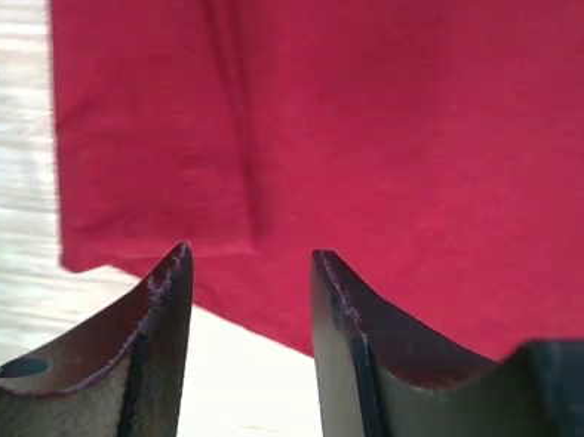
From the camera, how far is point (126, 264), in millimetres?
235 mm
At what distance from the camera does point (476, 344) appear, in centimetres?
23.1 cm
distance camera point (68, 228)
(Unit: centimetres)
22.8 cm
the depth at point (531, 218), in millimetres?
198 mm
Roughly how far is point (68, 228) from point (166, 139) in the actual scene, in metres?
0.060 m
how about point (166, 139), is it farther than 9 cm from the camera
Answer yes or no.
Yes
